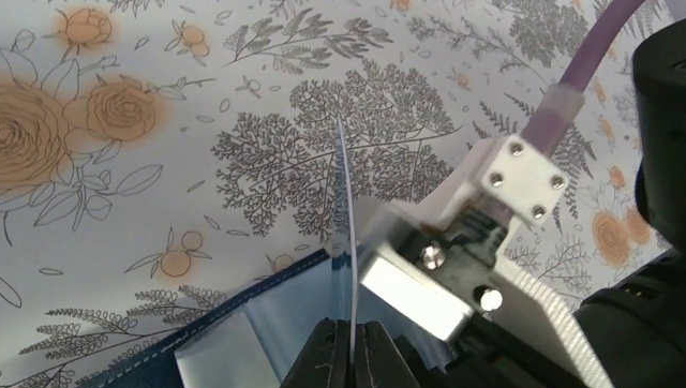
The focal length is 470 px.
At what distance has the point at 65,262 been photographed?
16.7 centimetres

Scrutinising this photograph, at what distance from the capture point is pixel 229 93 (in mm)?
218

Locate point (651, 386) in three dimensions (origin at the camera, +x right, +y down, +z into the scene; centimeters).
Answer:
(8.5, 5.3, 12.9)

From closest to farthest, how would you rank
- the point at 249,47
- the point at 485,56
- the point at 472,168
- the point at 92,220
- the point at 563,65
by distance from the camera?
the point at 472,168 → the point at 92,220 → the point at 249,47 → the point at 485,56 → the point at 563,65

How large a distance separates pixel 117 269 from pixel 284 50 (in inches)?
5.28

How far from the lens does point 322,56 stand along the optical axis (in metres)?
0.25

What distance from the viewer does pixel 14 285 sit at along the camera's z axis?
0.16 m

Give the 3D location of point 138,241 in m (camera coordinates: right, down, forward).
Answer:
(-0.080, 0.018, 0.181)

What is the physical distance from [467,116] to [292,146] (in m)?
0.13

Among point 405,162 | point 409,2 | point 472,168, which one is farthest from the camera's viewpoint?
point 409,2

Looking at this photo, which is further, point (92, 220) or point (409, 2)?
point (409, 2)

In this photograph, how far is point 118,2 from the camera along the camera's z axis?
0.20 meters

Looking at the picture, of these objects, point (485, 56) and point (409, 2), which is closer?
point (409, 2)

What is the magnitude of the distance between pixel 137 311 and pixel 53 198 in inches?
2.05

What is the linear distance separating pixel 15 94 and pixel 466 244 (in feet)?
0.57

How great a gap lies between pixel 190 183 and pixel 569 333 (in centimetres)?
15.1

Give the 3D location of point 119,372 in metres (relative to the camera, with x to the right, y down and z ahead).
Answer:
(-0.079, 0.063, 0.165)

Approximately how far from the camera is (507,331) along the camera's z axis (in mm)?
155

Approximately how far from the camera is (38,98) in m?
0.18

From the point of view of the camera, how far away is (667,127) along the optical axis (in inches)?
4.69

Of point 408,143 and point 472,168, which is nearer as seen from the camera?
point 472,168

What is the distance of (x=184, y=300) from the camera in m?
0.18

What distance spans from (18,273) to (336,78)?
169 millimetres
